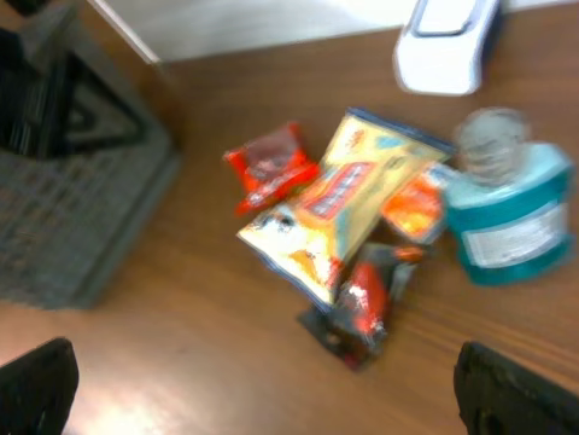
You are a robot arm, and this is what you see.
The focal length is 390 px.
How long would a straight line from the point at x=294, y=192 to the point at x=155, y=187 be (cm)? 29.9 cm.
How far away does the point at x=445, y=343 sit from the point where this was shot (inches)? 13.3 in.
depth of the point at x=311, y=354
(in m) 0.392 m.
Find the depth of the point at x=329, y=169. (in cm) 46.7 cm.
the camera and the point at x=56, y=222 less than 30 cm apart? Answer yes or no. No.
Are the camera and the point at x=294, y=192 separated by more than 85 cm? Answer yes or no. No.
